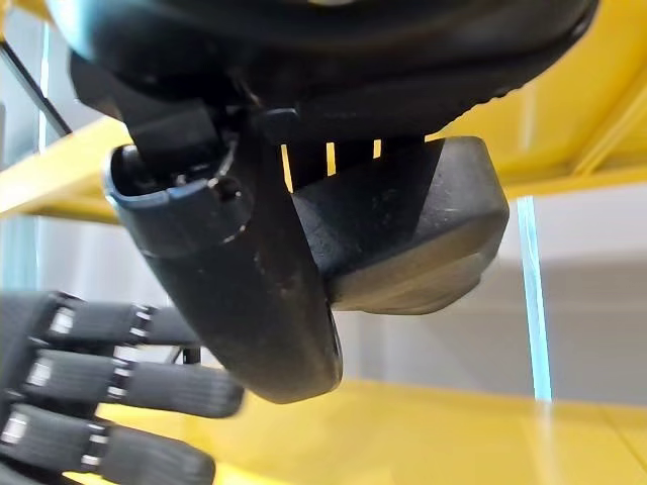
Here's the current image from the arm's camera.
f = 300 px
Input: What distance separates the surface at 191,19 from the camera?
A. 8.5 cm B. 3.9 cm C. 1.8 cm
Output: B
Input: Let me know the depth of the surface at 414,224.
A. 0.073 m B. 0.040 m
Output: A
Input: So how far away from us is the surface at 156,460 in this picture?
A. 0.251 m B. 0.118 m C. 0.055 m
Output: B
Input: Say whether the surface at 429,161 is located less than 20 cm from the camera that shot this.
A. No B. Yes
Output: B
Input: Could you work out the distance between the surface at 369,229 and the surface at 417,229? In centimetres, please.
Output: 1.1 cm.
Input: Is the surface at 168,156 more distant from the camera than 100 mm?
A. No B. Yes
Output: A
